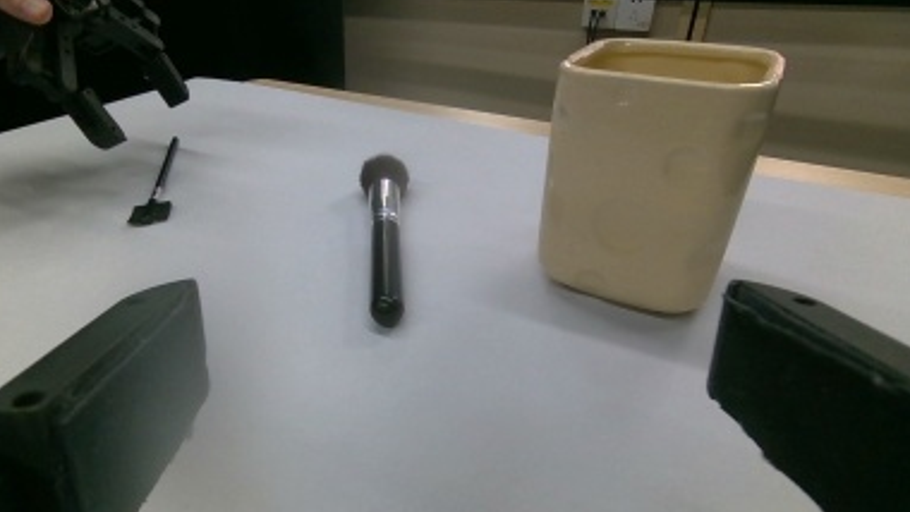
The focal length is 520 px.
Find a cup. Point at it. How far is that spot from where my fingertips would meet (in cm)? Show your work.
Where the fingertips would meet: at (449, 292), depth ≈ 11.2 cm
Cup: at (664, 101), depth ≈ 19.5 cm
Ahead = object depth - fingertip depth = 19.5 - 11.2 = 8.3 cm
Right of the fingertips ≈ 8.8 cm
Down from the fingertips ≈ -6.7 cm
Total distance = √(ahead² + right² + down²) = √(8.3² + 8.8² + (-6.7)²) = 13.8 cm
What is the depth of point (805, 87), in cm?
123.1
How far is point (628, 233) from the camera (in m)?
0.227
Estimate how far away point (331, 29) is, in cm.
140.0
